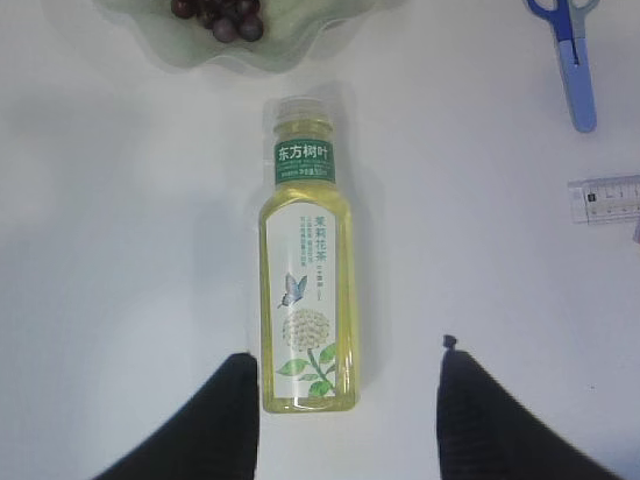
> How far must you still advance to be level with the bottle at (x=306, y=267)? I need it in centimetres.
22.4 centimetres
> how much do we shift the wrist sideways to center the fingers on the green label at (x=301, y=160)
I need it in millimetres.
Left 27 millimetres
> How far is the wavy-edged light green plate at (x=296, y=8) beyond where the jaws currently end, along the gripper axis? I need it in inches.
14.7 inches
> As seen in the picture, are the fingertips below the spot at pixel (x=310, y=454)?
Nope
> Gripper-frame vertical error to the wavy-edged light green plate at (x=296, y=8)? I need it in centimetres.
Up 8.2 centimetres
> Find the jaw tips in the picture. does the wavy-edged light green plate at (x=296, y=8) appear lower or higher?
Higher
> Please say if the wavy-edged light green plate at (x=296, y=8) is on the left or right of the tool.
Left
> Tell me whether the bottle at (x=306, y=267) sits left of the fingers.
Yep
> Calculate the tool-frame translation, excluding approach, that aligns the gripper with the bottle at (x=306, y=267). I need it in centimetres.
Left 2.3 centimetres, down 6.8 centimetres
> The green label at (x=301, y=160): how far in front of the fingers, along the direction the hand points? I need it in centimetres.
26.8 centimetres
